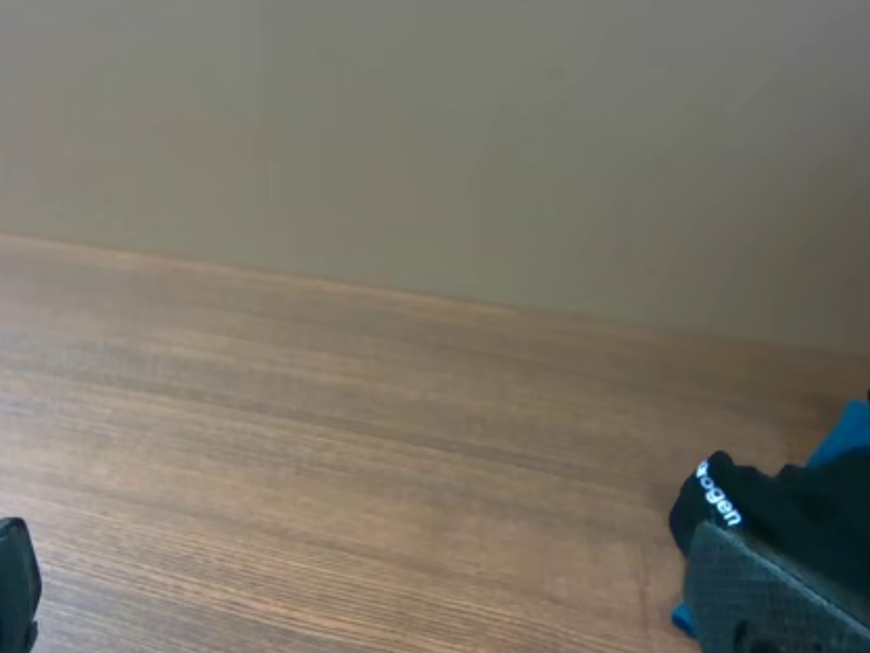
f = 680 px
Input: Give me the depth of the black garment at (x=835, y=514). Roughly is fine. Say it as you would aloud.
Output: Three hundred sixty millimetres
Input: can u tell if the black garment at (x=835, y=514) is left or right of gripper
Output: Right
